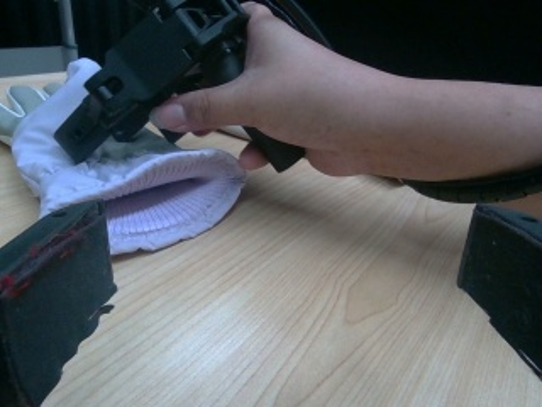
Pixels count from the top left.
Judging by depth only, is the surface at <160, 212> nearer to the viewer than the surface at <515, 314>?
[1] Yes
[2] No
2
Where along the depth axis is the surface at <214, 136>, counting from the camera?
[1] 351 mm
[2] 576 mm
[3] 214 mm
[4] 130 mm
1
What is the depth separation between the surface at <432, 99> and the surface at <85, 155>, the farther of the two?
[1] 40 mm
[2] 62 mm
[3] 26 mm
1
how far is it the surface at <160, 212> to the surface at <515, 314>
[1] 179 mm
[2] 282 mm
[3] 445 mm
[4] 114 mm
1
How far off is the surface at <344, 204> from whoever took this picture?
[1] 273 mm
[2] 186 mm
1
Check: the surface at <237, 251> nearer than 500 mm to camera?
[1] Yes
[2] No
1
